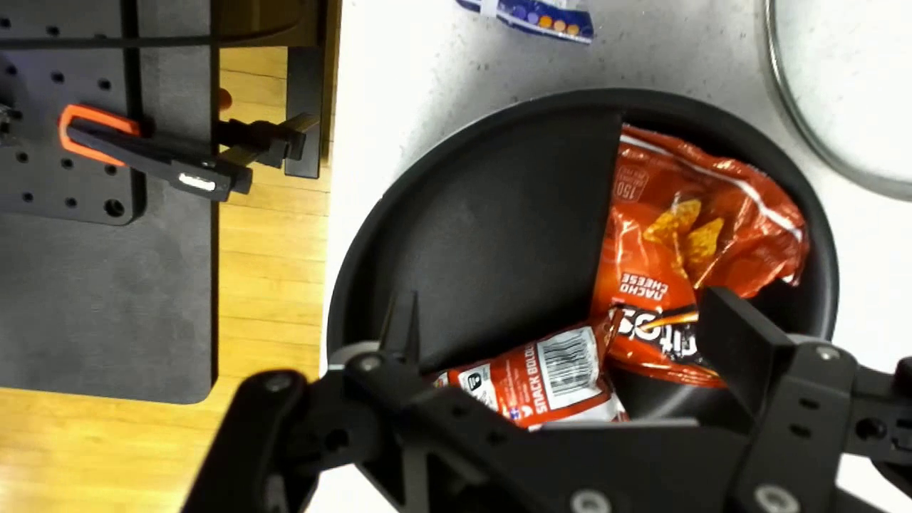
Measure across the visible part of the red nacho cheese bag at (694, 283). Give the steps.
True size: about 13.2 cm
Edge pixels: (674, 381), (722, 158)
Size in pixels = sqrt((722 - 674)^2 + (381 - 158)^2) = 228 px
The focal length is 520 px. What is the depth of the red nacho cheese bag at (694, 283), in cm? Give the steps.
Depth = focal length * true size / size in pixels = 520 * 13.2 / 228 = 30.1 cm
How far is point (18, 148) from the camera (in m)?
0.320
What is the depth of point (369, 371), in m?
0.112
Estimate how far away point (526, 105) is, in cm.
24.3
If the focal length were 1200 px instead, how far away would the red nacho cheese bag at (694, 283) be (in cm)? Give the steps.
Depth = focal length * true size / size in pixels = 1200 * 13.2 / 228 = 69.5 cm
